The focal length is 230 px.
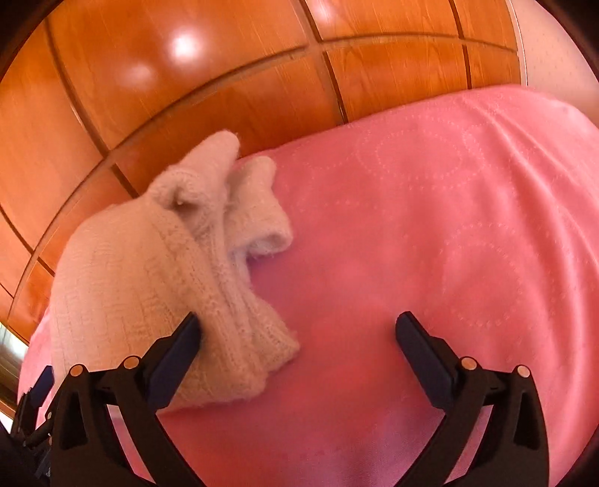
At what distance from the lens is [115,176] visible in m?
0.34

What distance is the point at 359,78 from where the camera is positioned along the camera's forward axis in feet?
1.09

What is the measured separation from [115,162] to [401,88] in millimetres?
588

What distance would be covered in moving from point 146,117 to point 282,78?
25.0 cm

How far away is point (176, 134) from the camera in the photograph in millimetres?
334

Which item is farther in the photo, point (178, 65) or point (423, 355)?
point (178, 65)

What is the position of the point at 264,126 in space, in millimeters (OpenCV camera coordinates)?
(-60, -214, 366)

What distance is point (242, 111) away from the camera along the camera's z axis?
34.0 centimetres

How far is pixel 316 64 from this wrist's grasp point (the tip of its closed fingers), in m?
0.40

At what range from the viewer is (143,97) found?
26.8 cm

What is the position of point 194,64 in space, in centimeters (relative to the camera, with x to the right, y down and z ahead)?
(-17.2, -30.3, 26.2)

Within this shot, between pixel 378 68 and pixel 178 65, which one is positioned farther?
pixel 378 68

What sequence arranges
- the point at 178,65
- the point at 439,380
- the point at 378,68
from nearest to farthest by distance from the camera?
the point at 439,380, the point at 178,65, the point at 378,68

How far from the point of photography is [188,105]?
306mm

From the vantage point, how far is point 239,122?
0.35m

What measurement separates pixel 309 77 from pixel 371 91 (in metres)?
0.12

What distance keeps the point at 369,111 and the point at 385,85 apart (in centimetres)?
6.8

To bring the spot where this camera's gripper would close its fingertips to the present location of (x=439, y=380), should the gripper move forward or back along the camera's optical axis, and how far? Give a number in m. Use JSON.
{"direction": "back", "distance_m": 0.064}

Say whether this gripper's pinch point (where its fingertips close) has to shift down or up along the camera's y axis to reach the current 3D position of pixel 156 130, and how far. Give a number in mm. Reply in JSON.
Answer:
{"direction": "up", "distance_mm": 245}

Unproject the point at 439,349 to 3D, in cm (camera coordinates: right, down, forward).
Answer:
(5.8, 4.2, 7.5)

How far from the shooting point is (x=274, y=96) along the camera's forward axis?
33.4 centimetres

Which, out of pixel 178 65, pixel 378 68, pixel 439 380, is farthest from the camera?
pixel 378 68

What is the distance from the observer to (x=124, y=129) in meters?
0.29

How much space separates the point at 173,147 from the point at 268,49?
0.24 metres

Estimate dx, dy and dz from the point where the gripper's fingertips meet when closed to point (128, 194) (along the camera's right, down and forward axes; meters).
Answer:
(-0.350, -0.145, 0.244)

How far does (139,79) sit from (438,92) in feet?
2.00

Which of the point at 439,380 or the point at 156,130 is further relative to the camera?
the point at 156,130
